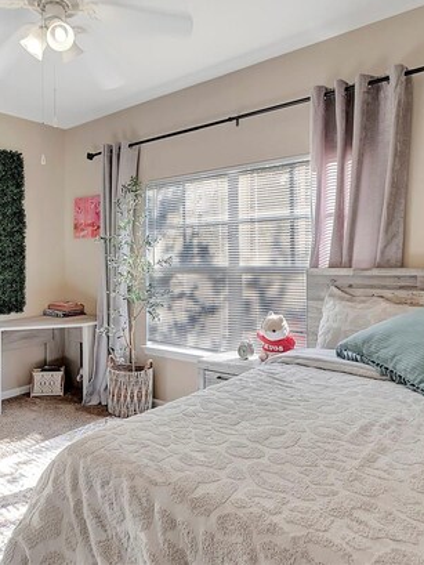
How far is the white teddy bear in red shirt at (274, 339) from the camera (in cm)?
279.7
